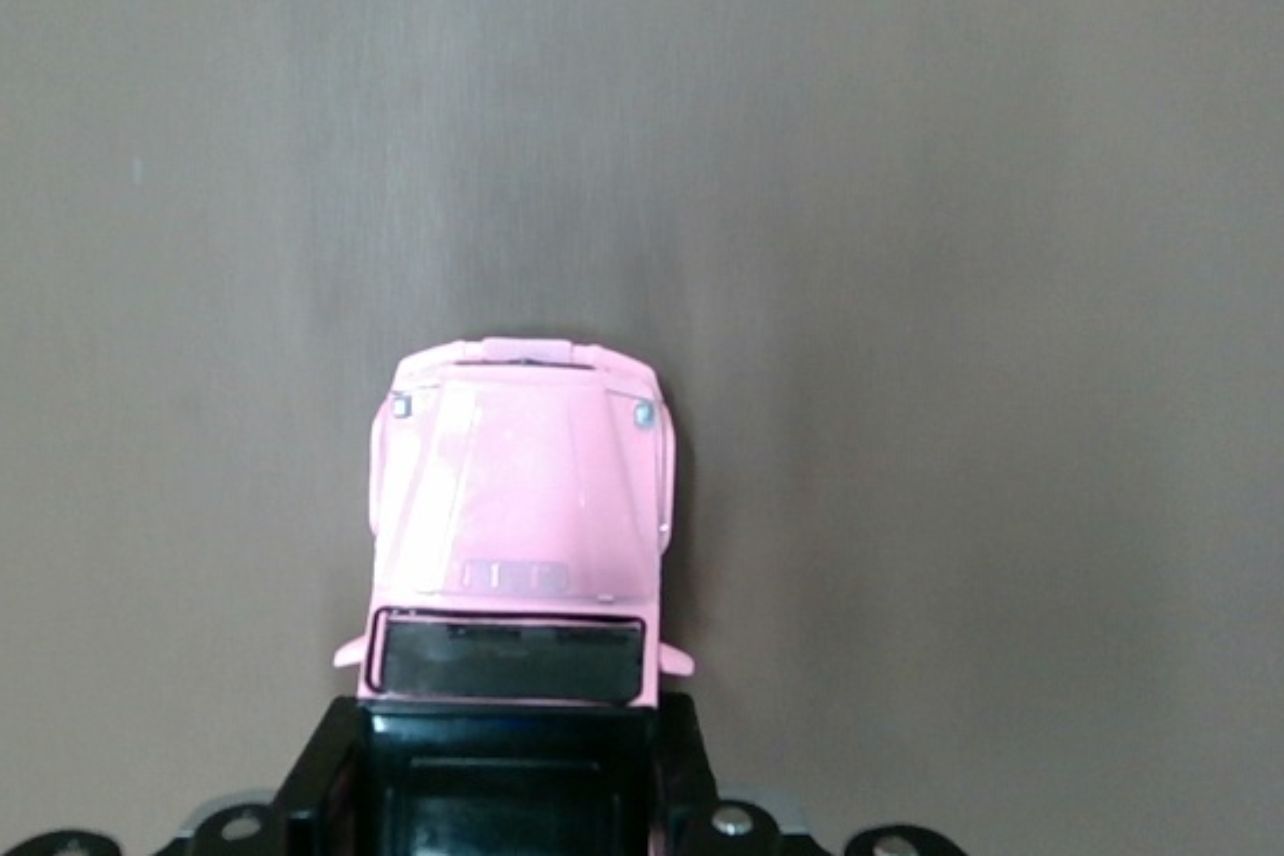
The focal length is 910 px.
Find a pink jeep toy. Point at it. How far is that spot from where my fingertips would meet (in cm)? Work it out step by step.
Where the fingertips would meet: pixel (509, 741), depth ≈ 16.4 cm
Pink jeep toy: pixel (520, 494), depth ≈ 14.0 cm
Forward = object depth − fingertip depth = 14.0 − 16.4 = -2.4 cm
Right of the fingertips ≈ 0.3 cm
Down from the fingertips ≈ -4.7 cm
Total distance = √(forward² + right² + down²) = √((-2.4)² + 0.3² + (-4.7)²) = 5.3 cm
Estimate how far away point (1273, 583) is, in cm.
16.4
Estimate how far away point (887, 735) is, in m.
0.171
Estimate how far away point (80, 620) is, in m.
0.181
